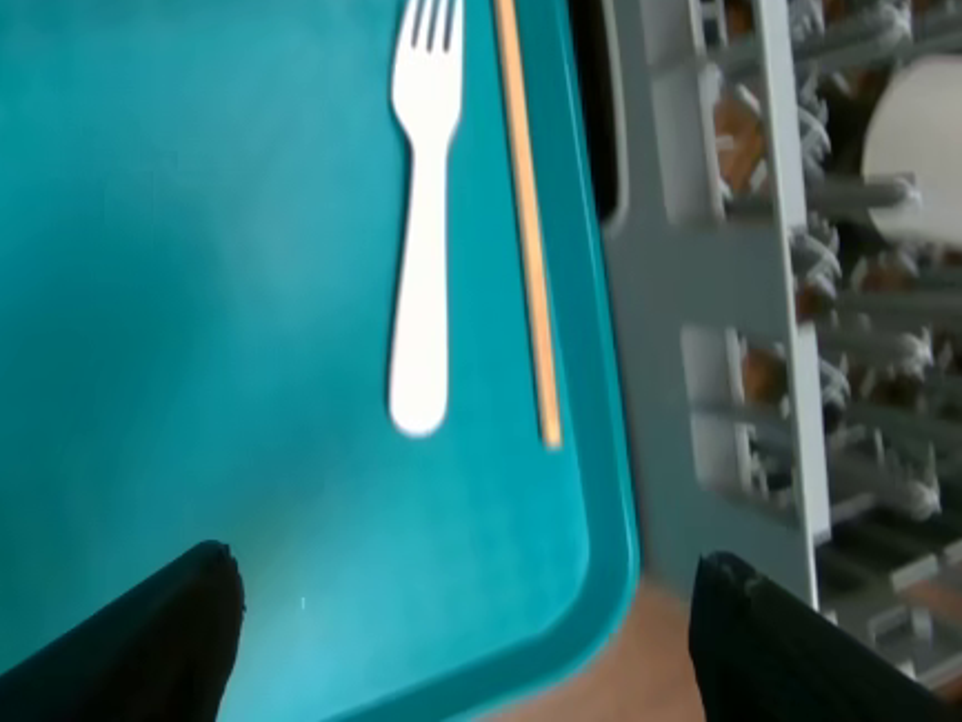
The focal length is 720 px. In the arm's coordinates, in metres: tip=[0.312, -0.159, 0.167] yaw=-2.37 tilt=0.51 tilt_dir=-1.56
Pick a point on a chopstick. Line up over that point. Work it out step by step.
Chopstick: pixel (527, 212)
Going straight down, the gripper lands at: (288, 377)
Error right in the picture ≈ 0.089 m
Error up in the picture ≈ 0.060 m
Picture right, in the arm's axes = (cos(yaw), sin(yaw)) = (cos(-2.37), sin(-2.37)) = (-0.717, -0.697)
Picture up, in the arm's axes = (-sin(yaw), cos(yaw)) = (0.697, -0.717)
Move = error right · picture right + error up · picture up = 0.089 · (-0.717, -0.697) + 0.060 · (0.697, -0.717) = (-0.022, -0.105) m
Goal = tip + move = (0.312, -0.159) + (-0.022, -0.105) = (0.290, -0.264) m
Distance to move = √((-0.022)² + (-0.105)²) = 0.107 m
Lined up to begin with (within 0.02 m)? 0.107 ≥ 0.02, so no
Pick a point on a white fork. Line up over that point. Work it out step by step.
White fork: pixel (429, 36)
Going straight down, the gripper lands at: (288, 377)
Error right in the picture ≈ 0.051 m
Error up in the picture ≈ 0.121 m
Picture right, in the arm's axes = (cos(yaw), sin(yaw)) = (cos(-2.37), sin(-2.37)) = (-0.717, -0.697)
Picture up, in the arm's axes = (-sin(yaw), cos(yaw)) = (0.697, -0.717)
Move = error right · picture right + error up · picture up = 0.051 · (-0.717, -0.697) + 0.121 · (0.697, -0.717) = (0.048, -0.122) m
Goal = tip + move = (0.312, -0.159) + (0.048, -0.122) = (0.360, -0.281) m
Distance to move = √(0.048² + (-0.122)²) = 0.131 m
Lined up to begin with (within 0.02 m)? 0.131 ≥ 0.02, so no
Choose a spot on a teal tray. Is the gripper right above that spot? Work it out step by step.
Teal tray: pixel (83, 156)
Going straight down, the gripper lands at: (288, 377)
Error right in the picture ≈ -0.063 m
Error up in the picture ≈ 0.073 m
Picture right, in the arm's axes = (cos(yaw), sin(yaw)) = (cos(-2.37), sin(-2.37)) = (-0.717, -0.697)
Picture up, in the arm's axes = (-sin(yaw), cos(yaw)) = (0.697, -0.717)
Move = error right · picture right + error up · picture up = -0.063 · (-0.717, -0.697) + 0.073 · (0.697, -0.717) = (0.096, -0.008) m
Goal = tip + move = (0.312, -0.159) + (0.096, -0.008) = (0.408, -0.167) m
Distance to move = √(0.096² + (-0.008)²) = 0.096 m
Lined up (within 0.02 m)? 0.096 ≥ 0.02, so no
